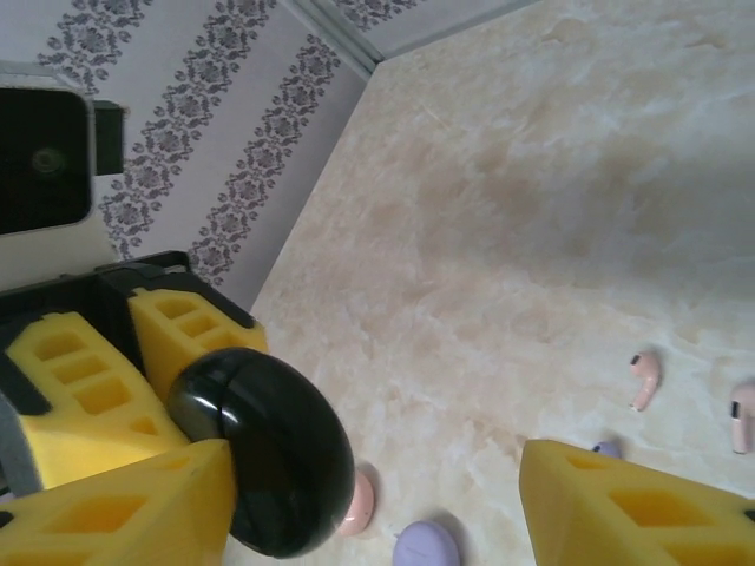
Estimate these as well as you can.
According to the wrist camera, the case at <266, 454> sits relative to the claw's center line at 3 mm up.
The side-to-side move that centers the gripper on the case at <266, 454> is 23 mm left.
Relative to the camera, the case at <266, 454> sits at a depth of 91 mm.
